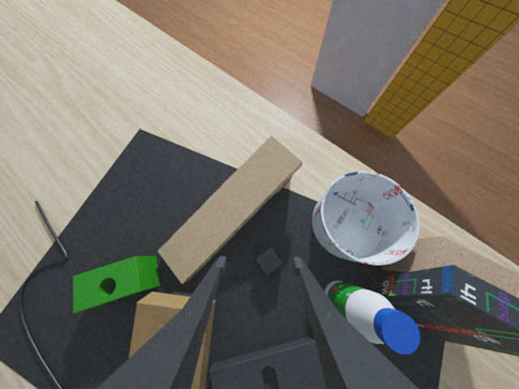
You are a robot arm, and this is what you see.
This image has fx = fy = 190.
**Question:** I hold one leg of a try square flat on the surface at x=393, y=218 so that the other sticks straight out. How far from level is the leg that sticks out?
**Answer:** 4 degrees

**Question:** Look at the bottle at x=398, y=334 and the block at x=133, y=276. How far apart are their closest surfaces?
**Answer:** 25.3 cm

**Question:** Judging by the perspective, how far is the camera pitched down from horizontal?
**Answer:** 72 degrees

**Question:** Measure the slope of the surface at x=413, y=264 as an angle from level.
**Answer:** 90 degrees

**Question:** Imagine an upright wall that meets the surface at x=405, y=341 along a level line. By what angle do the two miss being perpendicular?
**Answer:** 0 degrees

